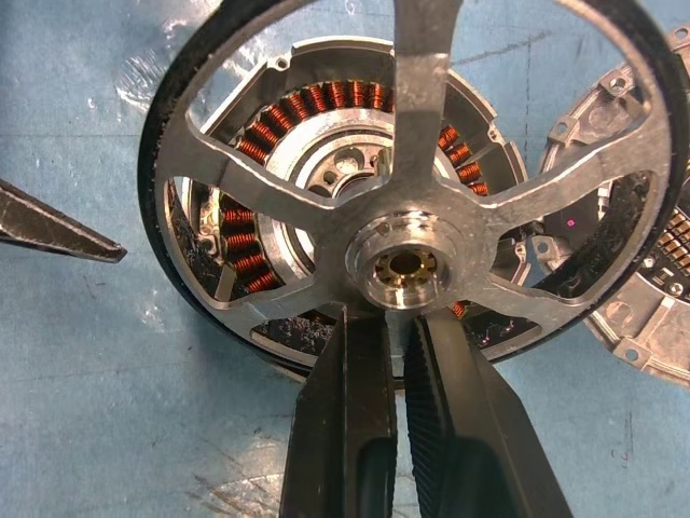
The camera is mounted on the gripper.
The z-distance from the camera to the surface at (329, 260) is 7.5 cm.
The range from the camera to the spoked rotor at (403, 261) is 7.5 cm.
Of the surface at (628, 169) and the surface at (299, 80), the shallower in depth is the surface at (628, 169).
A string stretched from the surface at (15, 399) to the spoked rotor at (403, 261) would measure 11.7 cm.
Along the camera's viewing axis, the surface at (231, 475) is 13.0 cm out.
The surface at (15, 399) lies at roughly 11.8 cm from the camera.
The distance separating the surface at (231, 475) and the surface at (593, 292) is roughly 11.3 cm.
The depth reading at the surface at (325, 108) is 11.7 cm.
